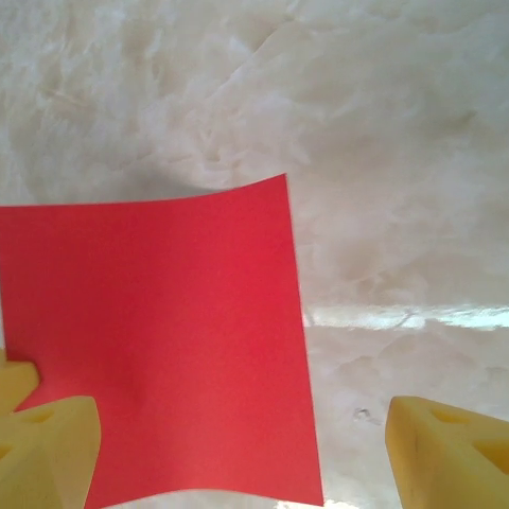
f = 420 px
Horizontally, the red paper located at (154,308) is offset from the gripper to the left.
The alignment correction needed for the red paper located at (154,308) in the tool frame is 54 millimetres to the left and 69 millimetres down.
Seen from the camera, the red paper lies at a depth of 262 millimetres.
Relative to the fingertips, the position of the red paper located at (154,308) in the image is higher.
